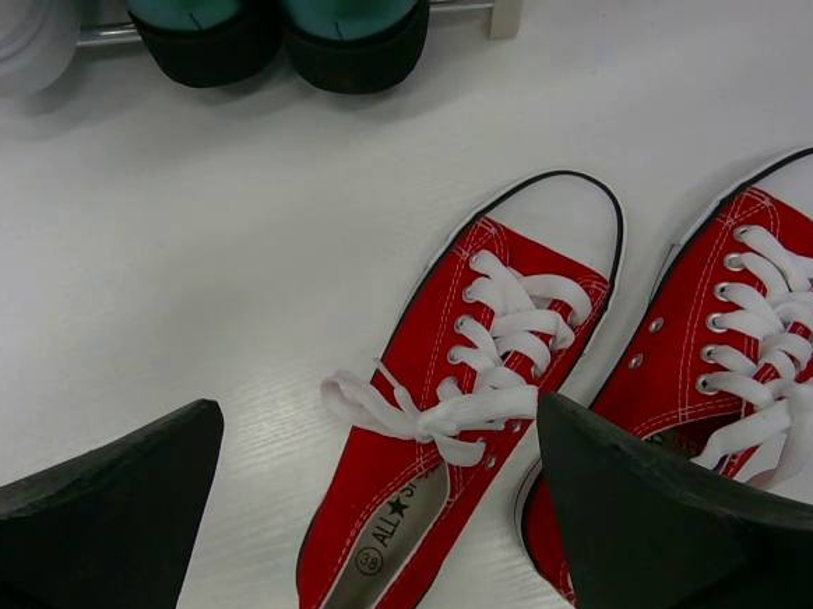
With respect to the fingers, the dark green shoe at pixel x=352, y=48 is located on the left.
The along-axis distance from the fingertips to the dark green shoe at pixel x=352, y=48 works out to 0.187 m.
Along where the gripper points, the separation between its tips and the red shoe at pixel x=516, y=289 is 0.092 m.
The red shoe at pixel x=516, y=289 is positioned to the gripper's right.
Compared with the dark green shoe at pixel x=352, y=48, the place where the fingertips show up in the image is lower.
